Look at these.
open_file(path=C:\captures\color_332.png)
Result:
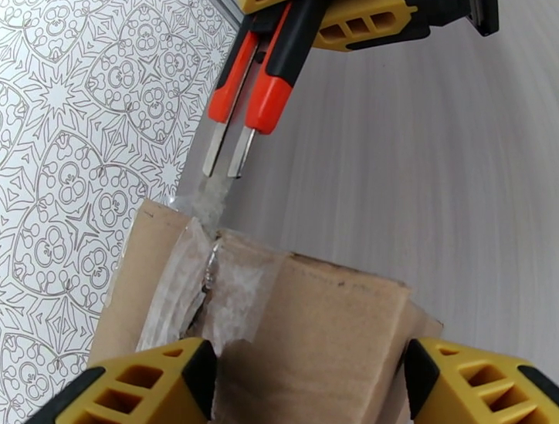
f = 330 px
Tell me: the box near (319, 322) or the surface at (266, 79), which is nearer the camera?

The box near (319, 322).

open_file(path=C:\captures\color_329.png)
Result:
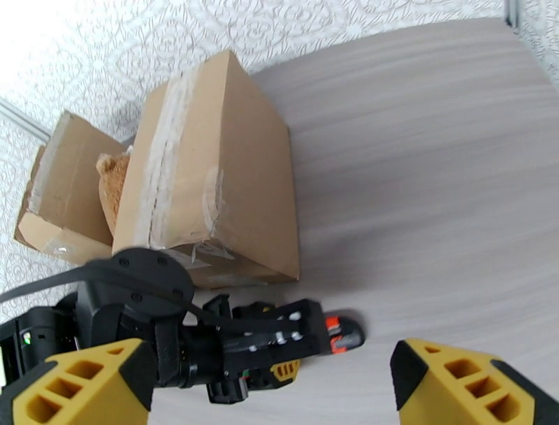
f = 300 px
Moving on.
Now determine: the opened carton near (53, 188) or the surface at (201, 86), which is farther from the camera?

The opened carton near (53, 188).

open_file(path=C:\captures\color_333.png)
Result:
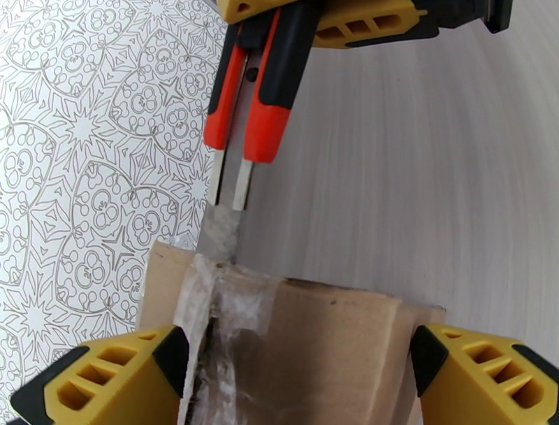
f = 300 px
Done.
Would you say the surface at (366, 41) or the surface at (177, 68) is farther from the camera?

The surface at (177, 68).

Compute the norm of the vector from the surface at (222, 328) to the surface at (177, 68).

Around 44.3 cm.

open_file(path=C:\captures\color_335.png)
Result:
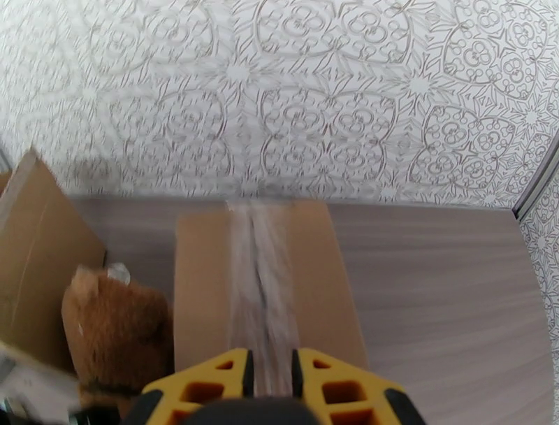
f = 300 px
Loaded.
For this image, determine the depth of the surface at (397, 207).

Around 47.2 cm.

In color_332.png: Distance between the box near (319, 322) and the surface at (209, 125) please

Around 41.3 cm.

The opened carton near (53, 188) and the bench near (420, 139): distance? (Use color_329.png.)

Around 52.3 cm.

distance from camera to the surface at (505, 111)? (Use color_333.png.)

Around 20.9 cm.

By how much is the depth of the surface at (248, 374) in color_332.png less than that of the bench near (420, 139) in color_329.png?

22.7 cm.

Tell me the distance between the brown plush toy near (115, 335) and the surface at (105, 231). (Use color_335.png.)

Around 28.3 cm.

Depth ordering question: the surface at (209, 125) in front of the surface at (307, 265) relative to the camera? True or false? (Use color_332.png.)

False.

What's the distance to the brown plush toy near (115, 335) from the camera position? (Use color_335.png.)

Around 22.4 cm.

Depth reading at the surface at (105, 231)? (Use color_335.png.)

Around 44.9 cm.

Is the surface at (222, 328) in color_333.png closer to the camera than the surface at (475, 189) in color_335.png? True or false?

True.

